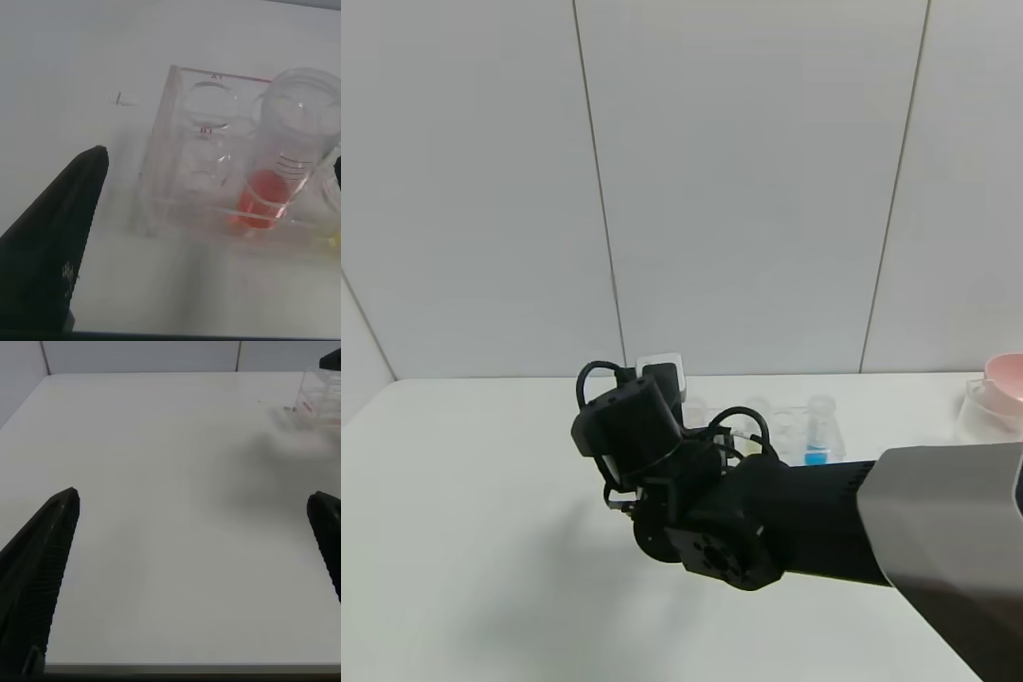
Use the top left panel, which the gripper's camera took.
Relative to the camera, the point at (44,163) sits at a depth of twenty-three centimetres.
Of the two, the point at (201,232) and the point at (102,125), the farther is the point at (102,125).
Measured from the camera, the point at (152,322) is eighteen centimetres away.
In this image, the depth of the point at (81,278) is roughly nineteen centimetres.
